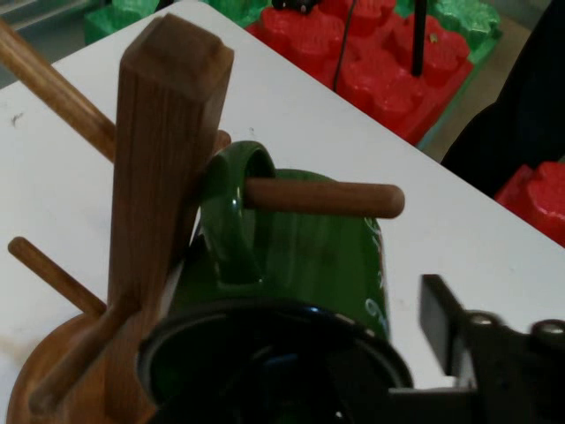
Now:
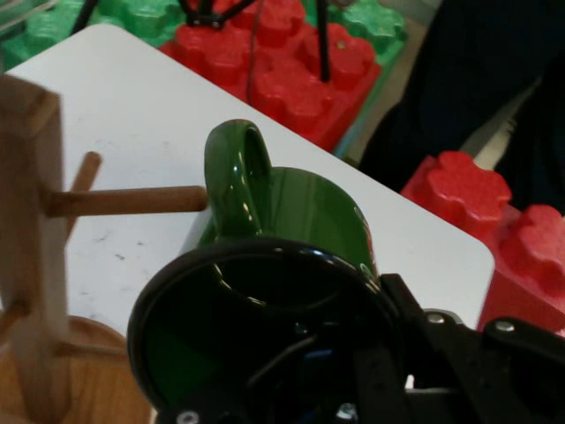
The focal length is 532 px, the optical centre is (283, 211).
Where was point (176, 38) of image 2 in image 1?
[261, 20]
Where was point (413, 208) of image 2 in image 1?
[514, 220]
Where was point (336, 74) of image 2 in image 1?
[427, 69]
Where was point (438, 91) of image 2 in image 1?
[542, 94]
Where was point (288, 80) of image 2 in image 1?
[376, 72]
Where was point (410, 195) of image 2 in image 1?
[505, 204]
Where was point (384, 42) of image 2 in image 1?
[477, 39]
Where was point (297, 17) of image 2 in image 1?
[387, 6]
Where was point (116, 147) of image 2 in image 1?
hidden
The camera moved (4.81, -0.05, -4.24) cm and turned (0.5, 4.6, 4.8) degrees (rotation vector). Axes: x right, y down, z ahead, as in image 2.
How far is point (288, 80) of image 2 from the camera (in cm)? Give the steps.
Same point in image 1: (376, 72)
Lens distortion: small
Without the rotation = (376, 72) rotated by (-0.5, -4.6, -4.8) degrees = (321, 73)
Shift in x = 321 - 288 = 33 px
Pixels from centre = 321 - 283 = 38 px
Depth = (focal length * move right - pixels from centre * move ahead) / shift = (532 * 4.81 - 38 * (-4.24)) / 33 = (2558.92 - (-161.12)) / 33 = 2720.04 / 33 = 82.4 cm
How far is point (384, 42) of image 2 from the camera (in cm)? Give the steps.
Same point in image 1: (477, 39)
Lens distortion: small
Without the rotation = (477, 39) rotated by (-0.5, -4.6, -4.8) degrees = (415, 35)
Shift in x = 415 - 384 = 31 px
Pixels from centre = 415 - 283 = 132 px
Depth = (focal length * move right - pixels from centre * move ahead) / shift = (532 * 4.81 - 132 * (-4.24)) / 31 = (2558.92 - (-559.68)) / 31 = 3118.6 / 31 = 100.6 cm
